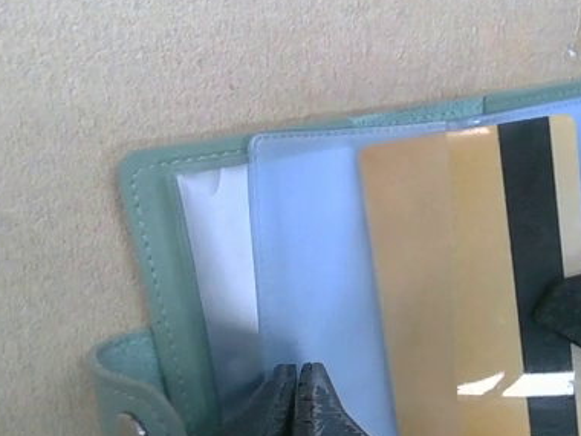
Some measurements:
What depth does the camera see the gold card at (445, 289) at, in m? Somewhere near 0.148 metres.
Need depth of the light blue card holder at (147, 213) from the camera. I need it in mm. The depth is 138 millimetres.
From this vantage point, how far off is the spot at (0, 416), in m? It's 0.131 metres away.
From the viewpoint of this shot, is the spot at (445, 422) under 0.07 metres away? no
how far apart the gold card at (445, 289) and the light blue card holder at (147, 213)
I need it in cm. Roughly 7.5 centimetres in a straight line.
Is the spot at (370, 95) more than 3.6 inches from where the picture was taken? yes
